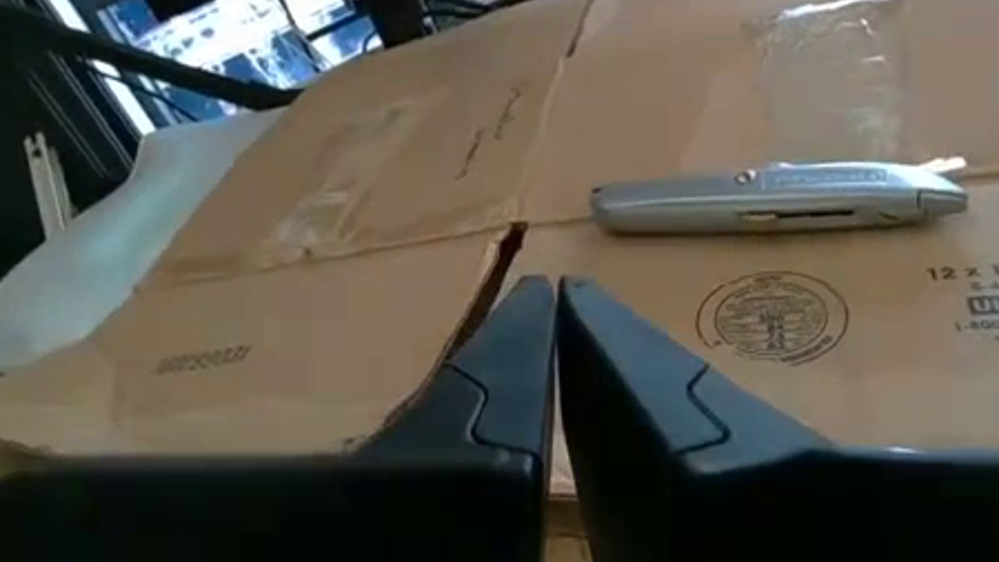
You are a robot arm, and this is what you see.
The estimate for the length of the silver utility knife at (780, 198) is 0.142 metres.
